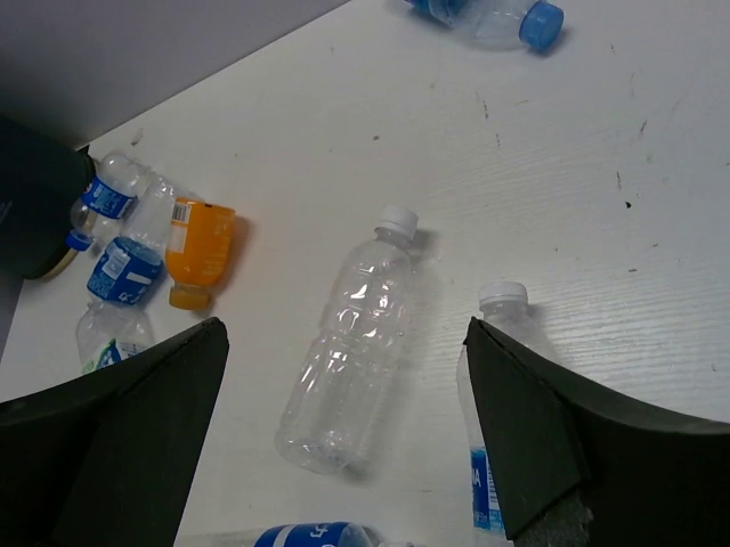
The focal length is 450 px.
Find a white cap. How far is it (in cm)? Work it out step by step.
Pixel: (396, 219)
Endpoints: (381, 213), (415, 227)
Size in the image = √((415 − 381)² + (227 − 213)²) = 37 px
Real size ≈ 2.9 cm
Depth = focal length × real size / size in the image = 450 × 2.9 / 37 = 35.3 cm
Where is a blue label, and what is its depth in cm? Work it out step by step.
Pixel: (99, 198)
Endpoints: (99, 214), (112, 190)
Size in the image = √((112 − 99)² + (214 − 190)²) = 27 px
Real size ≈ 3.9 cm
Depth = focal length × real size / size in the image = 450 × 3.9 / 27 = 65.0 cm
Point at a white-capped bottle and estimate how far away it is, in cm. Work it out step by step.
Pixel: (350, 358)
Endpoints: (309, 470), (403, 208)
Size in the image = √((403 − 309)² + (470 − 208)²) = 278 px
Real size ≈ 21.0 cm
Depth = focal length × real size / size in the image = 450 × 21.0 / 278 = 34.0 cm
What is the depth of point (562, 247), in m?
0.325
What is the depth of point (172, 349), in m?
0.112
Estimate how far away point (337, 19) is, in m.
0.543
